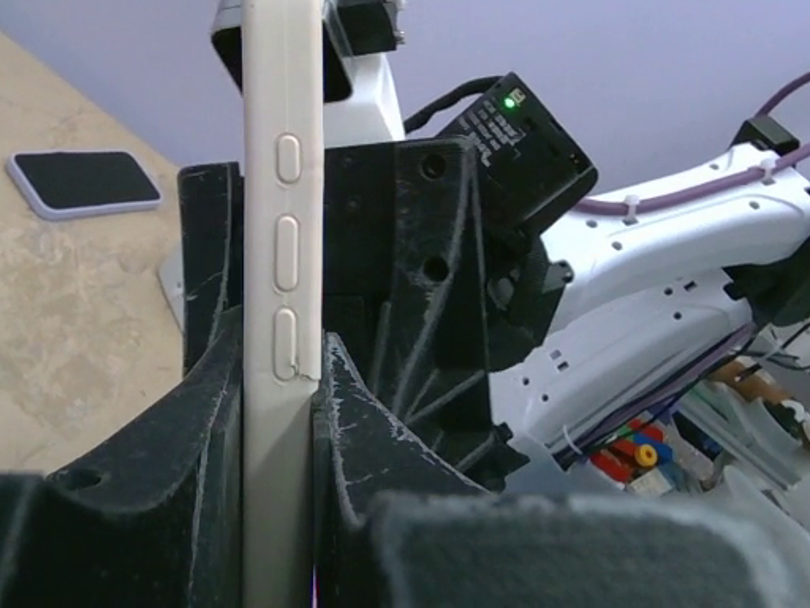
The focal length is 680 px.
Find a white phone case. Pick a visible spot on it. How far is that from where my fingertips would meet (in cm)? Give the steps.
Where the fingertips would meet: pixel (283, 346), depth ≈ 14.8 cm
White phone case: pixel (279, 5), depth ≈ 9.7 cm
Forward = object depth − fingertip depth = 9.7 − 14.8 = -5.1 cm
Right of the fingertips ≈ 0.2 cm
Down from the fingertips ≈ -5.7 cm
Distance = √(forward² + right² + down²) = √((-5.1)² + 0.2² + (-5.7)²) = 7.7 cm
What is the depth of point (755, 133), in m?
0.426
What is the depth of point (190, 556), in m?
0.068
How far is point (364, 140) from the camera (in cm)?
23.8
